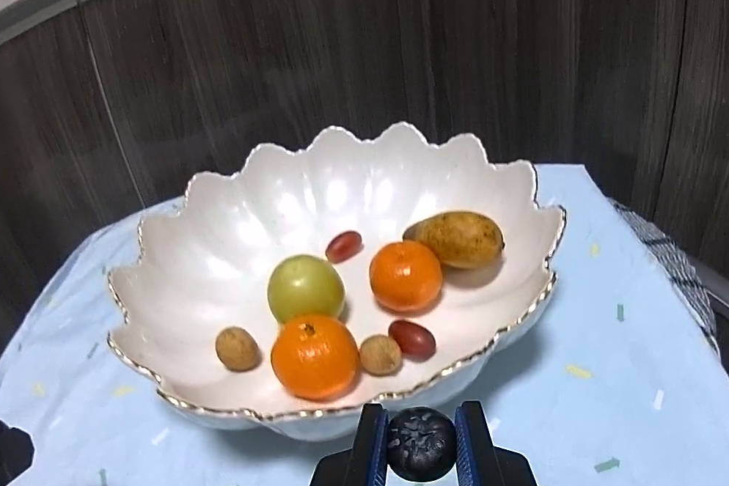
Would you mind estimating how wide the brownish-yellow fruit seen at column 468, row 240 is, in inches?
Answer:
1.4 inches
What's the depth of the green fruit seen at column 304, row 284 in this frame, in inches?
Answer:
10.1 inches
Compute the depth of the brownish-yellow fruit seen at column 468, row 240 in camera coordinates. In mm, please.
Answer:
270 millimeters
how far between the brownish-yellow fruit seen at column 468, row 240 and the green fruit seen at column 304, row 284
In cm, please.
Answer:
10.0 centimeters
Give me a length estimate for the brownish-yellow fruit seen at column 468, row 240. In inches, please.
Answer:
2.4 inches
